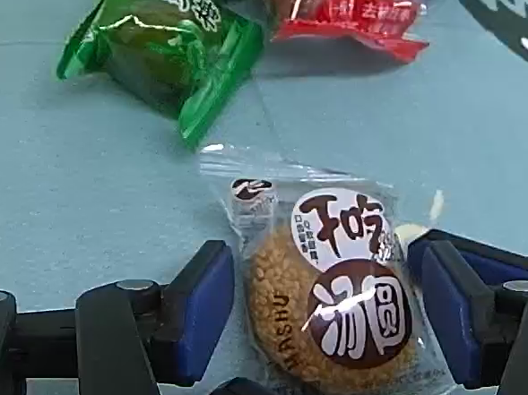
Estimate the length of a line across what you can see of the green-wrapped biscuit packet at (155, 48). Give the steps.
Real size ≈ 4.5 cm
Endpoints: (93, 10), (230, 95)
Size in the image = √((230 - 93)² + (95 - 10)²) = 161 px
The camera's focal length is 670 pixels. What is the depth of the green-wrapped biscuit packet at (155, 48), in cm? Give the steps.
Depth = focal length · real size / size in the image = 670 · 4.5 / 161 = 18.7 cm
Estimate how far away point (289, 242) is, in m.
0.143
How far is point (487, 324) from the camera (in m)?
0.101
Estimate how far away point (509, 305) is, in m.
0.104
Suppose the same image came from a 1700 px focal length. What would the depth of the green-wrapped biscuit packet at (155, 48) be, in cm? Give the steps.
Depth = focal length · real size / size in the image = 1700 · 4.5 / 161 = 47.5 cm
